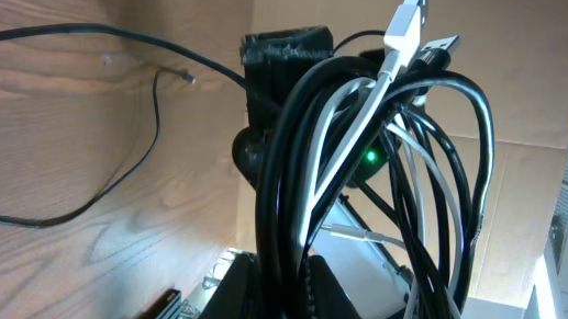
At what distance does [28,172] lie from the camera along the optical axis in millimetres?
358

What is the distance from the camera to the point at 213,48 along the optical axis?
0.727m

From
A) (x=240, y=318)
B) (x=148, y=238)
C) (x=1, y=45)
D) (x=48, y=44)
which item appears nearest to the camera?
(x=240, y=318)

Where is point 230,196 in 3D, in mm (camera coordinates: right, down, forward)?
(-144, 99, 960)

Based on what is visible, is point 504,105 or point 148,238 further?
point 504,105

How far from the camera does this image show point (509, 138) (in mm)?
816

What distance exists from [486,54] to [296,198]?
0.872 m

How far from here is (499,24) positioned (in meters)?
0.772

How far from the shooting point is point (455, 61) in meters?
0.811

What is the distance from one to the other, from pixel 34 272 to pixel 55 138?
0.482 ft

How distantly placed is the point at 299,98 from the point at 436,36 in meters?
0.839

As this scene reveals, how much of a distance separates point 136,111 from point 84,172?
12.3cm

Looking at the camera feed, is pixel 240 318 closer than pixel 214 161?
Yes

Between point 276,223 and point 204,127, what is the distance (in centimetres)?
68.2

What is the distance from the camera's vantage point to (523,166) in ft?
2.693

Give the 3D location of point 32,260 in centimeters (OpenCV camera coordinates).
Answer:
(-26.9, 10.8, 38.0)

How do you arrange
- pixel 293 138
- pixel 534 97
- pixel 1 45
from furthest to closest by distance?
pixel 534 97 → pixel 1 45 → pixel 293 138

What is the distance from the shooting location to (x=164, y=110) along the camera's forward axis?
58.3 cm

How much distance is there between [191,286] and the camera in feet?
2.642

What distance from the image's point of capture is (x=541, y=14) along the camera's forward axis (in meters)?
0.749

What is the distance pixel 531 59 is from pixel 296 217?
90.3cm

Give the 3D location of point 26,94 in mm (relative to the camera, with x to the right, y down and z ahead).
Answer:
(-251, -63, 342)

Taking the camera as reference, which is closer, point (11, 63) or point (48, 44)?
point (11, 63)
